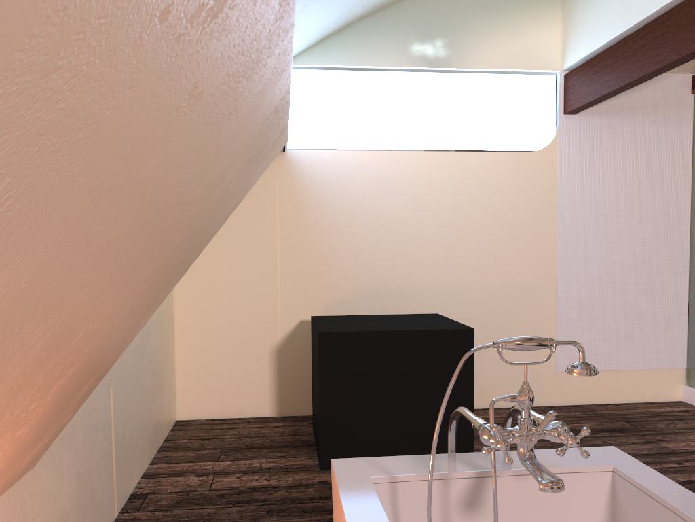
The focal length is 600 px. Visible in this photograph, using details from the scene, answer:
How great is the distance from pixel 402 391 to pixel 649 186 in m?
2.70

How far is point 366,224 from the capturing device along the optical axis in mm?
4359

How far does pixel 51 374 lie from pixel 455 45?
13.3 ft

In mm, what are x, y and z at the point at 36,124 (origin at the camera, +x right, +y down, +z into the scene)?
(-222, -115, 429)

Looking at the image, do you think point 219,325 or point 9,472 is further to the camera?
point 219,325

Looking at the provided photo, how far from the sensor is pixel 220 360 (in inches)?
170

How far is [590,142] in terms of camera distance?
4.52 meters

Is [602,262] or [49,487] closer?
[49,487]

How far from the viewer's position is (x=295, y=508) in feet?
9.37

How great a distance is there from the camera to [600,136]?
4.52m

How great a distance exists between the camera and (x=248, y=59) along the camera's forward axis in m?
0.82

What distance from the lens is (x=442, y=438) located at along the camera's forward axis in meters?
3.39

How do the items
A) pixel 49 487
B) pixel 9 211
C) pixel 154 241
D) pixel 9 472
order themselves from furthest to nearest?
pixel 49 487
pixel 9 472
pixel 154 241
pixel 9 211

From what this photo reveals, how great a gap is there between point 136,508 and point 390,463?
71.0 inches

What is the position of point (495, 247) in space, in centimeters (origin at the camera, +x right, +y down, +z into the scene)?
(110, -28, 447)

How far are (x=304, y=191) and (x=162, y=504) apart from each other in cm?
230

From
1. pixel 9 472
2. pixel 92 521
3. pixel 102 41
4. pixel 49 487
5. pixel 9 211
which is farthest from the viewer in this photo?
pixel 92 521

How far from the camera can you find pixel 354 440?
3.34 m

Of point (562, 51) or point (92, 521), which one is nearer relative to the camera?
point (92, 521)

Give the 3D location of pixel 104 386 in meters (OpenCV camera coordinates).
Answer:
(-1.05, 0.44, 2.60)

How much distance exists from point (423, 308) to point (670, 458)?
1.83 m

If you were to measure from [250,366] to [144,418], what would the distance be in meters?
1.09

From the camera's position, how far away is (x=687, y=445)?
3.68m
